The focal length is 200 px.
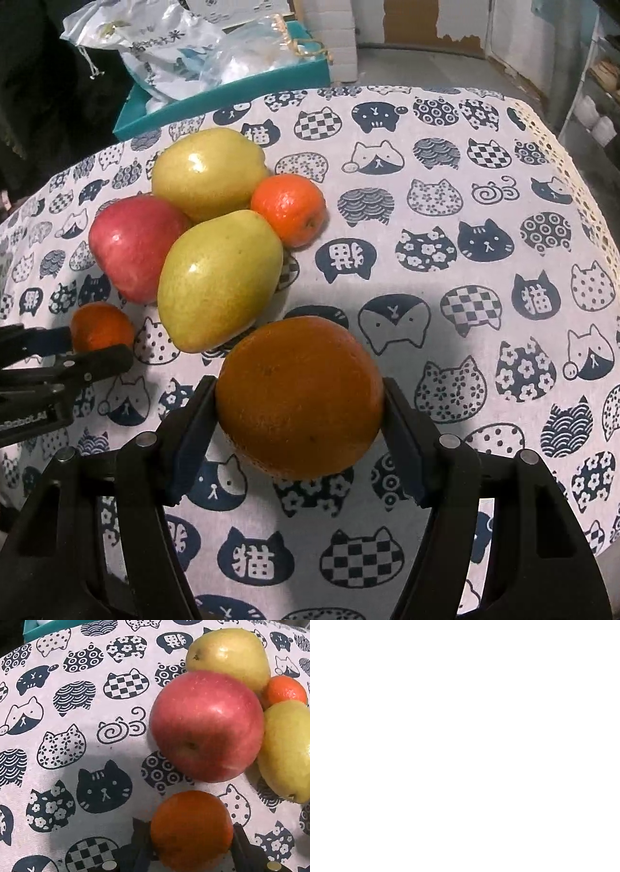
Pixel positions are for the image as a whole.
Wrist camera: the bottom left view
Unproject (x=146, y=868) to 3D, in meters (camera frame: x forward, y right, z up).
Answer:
(0.084, -0.006, -0.060)

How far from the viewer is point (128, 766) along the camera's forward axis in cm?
14.4

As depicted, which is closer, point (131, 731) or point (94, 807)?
point (94, 807)

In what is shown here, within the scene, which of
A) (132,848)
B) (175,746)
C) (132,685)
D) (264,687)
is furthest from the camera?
(132,685)

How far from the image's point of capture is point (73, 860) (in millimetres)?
109

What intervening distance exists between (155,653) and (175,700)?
4.58 inches

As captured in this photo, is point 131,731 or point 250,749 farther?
point 131,731

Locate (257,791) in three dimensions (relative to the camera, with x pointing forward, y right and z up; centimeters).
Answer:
(14.0, 8.2, -3.6)

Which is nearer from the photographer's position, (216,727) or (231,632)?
(216,727)

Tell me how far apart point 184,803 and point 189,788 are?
44 mm

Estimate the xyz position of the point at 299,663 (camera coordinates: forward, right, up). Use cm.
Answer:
(21.3, 20.0, 13.2)

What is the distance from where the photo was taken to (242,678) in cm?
12.7

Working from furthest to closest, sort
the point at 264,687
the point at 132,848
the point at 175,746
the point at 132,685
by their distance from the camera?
the point at 132,685 > the point at 264,687 > the point at 175,746 > the point at 132,848

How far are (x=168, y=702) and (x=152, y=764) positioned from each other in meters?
0.059

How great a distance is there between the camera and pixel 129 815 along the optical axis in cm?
12.8

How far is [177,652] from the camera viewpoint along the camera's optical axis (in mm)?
191

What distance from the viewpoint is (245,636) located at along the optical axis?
0.126 metres

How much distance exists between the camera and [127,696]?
0.169m

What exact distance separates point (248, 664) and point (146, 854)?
14.1 cm

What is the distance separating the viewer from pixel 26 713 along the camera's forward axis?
0.152 m

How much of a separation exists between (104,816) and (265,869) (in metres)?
0.104

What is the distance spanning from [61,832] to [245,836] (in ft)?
0.389

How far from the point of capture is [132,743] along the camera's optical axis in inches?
6.00
